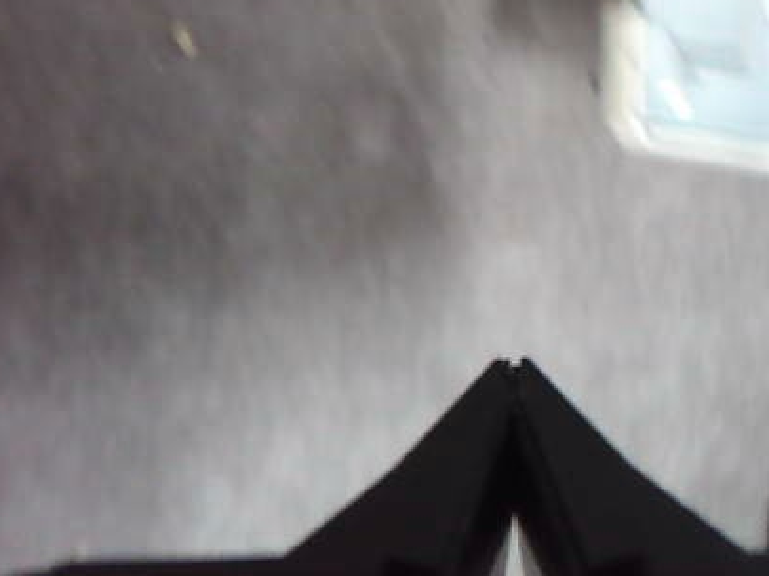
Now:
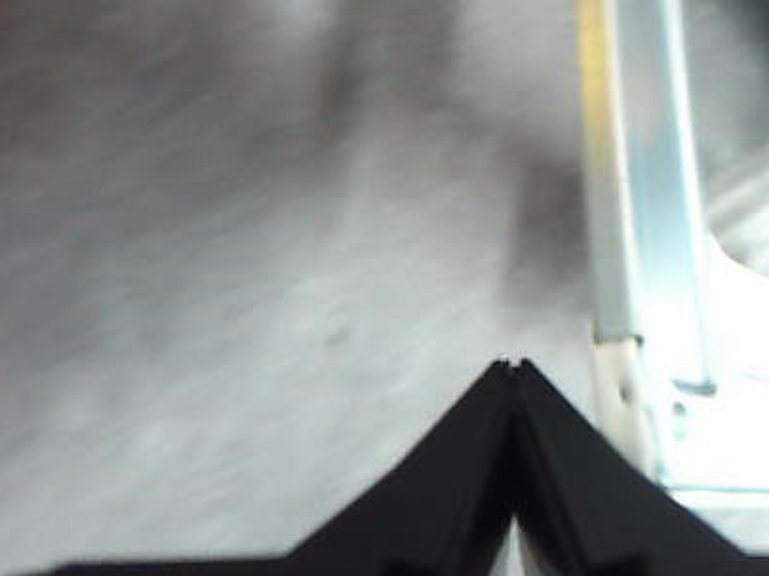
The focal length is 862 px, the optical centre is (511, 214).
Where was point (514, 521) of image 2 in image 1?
on the gripper
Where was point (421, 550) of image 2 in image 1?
on the gripper
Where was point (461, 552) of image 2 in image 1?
on the gripper
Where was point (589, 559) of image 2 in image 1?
on the gripper
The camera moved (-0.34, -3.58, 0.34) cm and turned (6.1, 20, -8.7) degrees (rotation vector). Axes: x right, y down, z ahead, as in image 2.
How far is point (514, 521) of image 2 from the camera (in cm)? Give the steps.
Match in image 1: it moves with the camera, so can't triangulate
Depth ≈ 11.6 cm
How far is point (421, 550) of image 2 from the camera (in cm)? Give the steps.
Match in image 1: it moves with the camera, so can't triangulate
Depth ≈ 7.9 cm
